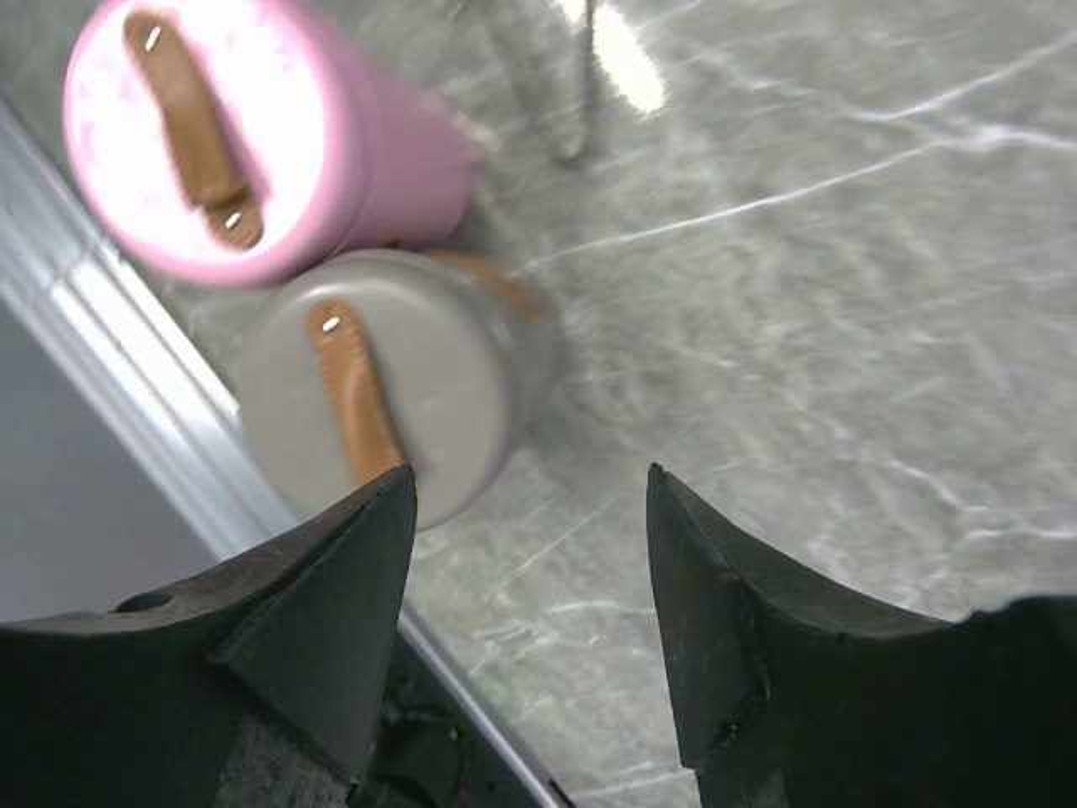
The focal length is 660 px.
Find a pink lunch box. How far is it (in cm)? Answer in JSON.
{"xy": [241, 150], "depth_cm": 22.4}
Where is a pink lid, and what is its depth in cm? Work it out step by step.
Location: (286, 101)
Edge pixels: (68, 142), (360, 142)
Apparent size = 360 - 68 = 292 px
Physical size: about 10.6 cm
Distance from the camera = focal length * physical size / apparent size = 660 * 10.6 / 292 = 24.0 cm
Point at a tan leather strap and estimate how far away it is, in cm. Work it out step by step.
Location: (214, 186)
Edge pixels: (167, 139), (217, 119)
Apparent size = sqrt((217 - 167)^2 + (139 - 119)^2) = 54 px
Physical size: about 1.8 cm
Distance from the camera = focal length * physical size / apparent size = 660 * 1.8 / 54 = 22.0 cm
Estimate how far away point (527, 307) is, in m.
0.336
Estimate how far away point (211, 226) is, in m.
0.229
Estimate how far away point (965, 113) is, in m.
0.328
